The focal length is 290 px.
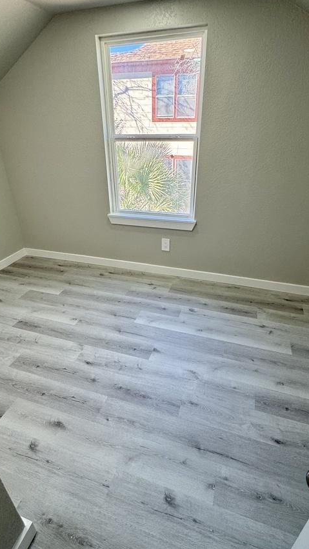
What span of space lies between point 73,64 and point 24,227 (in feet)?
5.51

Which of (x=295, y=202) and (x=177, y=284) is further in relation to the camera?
(x=177, y=284)

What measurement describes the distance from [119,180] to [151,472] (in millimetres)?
2229

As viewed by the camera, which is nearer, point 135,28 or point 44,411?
point 44,411

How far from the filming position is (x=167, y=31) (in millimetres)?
2004

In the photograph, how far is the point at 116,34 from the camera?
2.06m

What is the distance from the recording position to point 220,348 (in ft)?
6.48

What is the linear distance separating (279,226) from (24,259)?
265 centimetres

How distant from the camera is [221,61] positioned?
6.44ft

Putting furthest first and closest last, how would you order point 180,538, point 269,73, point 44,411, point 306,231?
point 306,231 → point 269,73 → point 44,411 → point 180,538

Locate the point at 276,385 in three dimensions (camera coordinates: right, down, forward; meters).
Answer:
(0.71, 0.65, 1.71)

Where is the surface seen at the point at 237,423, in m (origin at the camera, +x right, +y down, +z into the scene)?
(0.43, 0.77, 1.50)

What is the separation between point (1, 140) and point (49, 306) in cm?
172

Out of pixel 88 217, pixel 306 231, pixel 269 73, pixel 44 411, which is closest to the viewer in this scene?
pixel 44 411

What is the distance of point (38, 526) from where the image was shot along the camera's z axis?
111 centimetres

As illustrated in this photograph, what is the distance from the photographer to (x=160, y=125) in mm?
2309

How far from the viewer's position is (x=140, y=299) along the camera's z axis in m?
2.49

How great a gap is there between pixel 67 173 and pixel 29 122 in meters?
0.54

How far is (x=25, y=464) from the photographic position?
51.6 inches

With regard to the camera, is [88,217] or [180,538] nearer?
[180,538]

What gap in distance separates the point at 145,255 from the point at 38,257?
1.30 metres

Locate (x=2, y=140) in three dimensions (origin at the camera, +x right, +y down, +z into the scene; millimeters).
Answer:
(-1487, -1308, 2745)

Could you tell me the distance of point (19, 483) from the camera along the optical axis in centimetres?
124
